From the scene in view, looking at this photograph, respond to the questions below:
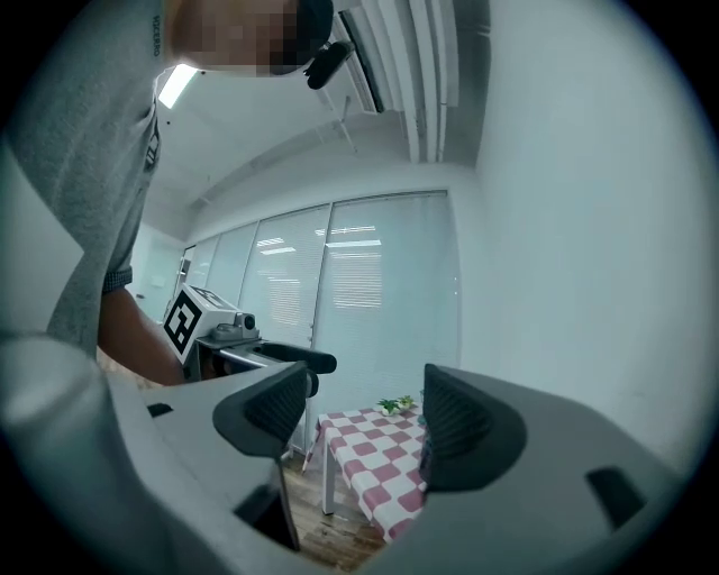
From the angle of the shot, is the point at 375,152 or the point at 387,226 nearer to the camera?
the point at 387,226

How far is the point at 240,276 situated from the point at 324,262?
1.207 meters

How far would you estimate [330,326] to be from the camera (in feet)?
4.247

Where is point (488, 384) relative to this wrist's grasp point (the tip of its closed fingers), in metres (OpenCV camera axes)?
(0.059, -0.013, -0.053)

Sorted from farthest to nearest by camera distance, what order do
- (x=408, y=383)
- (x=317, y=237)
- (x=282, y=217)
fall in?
(x=282, y=217)
(x=317, y=237)
(x=408, y=383)

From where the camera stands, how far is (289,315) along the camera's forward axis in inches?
57.13

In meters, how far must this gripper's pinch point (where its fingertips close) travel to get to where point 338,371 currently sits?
1.238

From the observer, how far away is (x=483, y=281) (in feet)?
3.285

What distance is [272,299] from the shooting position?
5.143 ft

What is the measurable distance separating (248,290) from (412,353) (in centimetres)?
178.1

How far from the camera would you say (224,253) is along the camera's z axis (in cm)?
215.4

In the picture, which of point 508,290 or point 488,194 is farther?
point 488,194

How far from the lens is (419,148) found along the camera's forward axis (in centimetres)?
132.8

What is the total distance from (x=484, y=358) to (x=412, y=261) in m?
0.822

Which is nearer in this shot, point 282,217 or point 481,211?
point 481,211

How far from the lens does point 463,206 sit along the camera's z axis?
3.853 feet

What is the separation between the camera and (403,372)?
3.428ft

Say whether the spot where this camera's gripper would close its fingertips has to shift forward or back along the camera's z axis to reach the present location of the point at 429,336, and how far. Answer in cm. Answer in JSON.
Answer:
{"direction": "forward", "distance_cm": 94.5}

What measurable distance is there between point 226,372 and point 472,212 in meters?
1.559

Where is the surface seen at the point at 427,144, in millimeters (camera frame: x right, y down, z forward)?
(582, -1220, 1181)

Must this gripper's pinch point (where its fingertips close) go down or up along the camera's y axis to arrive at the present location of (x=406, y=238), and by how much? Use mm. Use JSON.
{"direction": "up", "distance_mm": 412}

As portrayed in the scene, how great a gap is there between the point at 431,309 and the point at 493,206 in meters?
0.866

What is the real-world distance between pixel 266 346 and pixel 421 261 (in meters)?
1.183

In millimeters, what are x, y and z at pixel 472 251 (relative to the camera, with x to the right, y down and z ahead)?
(794, -238, 1075)

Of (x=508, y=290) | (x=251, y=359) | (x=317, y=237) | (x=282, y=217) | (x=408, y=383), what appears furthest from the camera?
(x=282, y=217)

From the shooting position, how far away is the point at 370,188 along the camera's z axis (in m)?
1.506

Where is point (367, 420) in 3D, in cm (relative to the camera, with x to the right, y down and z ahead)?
(3.8, 69.6, 73.8)
